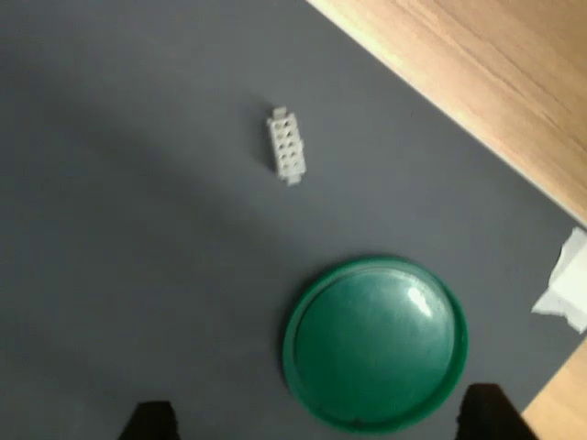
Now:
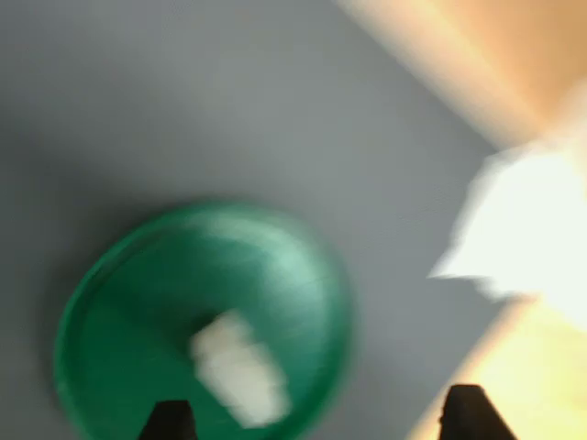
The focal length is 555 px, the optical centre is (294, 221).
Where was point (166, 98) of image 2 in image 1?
[365, 182]
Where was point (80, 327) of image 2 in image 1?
[298, 323]
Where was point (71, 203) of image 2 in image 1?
[301, 245]
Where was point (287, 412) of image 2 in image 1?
[425, 396]
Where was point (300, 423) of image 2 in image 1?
[434, 404]
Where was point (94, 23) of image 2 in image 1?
[329, 137]
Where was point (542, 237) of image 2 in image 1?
out of view
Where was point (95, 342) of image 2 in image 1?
[306, 333]
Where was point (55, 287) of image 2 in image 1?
[285, 296]
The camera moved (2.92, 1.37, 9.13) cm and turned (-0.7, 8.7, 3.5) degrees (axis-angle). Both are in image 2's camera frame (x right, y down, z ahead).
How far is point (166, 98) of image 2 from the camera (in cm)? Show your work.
Match in image 1: (365, 182)
Lens distortion: small
With the camera's turn undone = (365, 182) rotated by (0.7, -8.7, -3.5) degrees = (278, 174)
Parallax in x = 278 - 166 = 112 px
Pixels from centre = 278 - 294 = -16 px
Depth = (focal length * move right - pixels from centre * move ahead) / parallax = (555 * 2.92 - (-16) * 9.13) / 112 = (1620.6 - (-146.08)) / 112 = 1766.68 / 112 = 15.8 cm
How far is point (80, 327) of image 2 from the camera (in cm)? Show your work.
Match in image 1: (298, 323)
Lens distortion: small
With the camera's turn undone = (298, 323) rotated by (0.7, -8.7, -3.5) degrees = (219, 319)
Parallax in x = 219 - 80 = 139 px
Pixels from centre = 219 - 294 = -75 px
Depth = (focal length * move right - pixels from centre * move ahead) / parallax = (555 * 2.92 - (-75) * 9.13) / 139 = (1620.6 - (-684.75)) / 139 = 2305.35 / 139 = 16.6 cm
